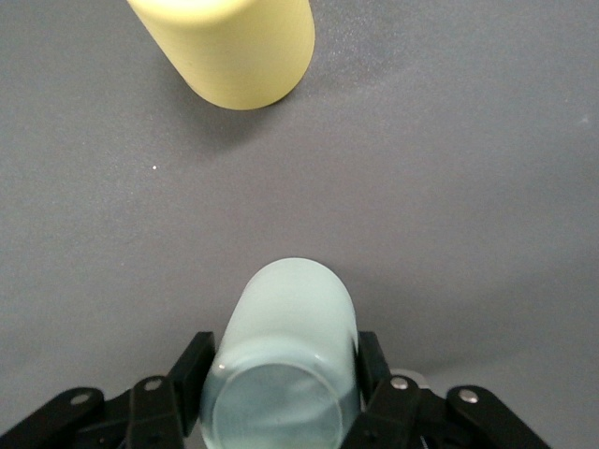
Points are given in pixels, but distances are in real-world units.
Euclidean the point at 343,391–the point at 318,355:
14 millimetres
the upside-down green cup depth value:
131 millimetres
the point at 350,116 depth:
192 millimetres
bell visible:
no
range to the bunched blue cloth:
not in the image
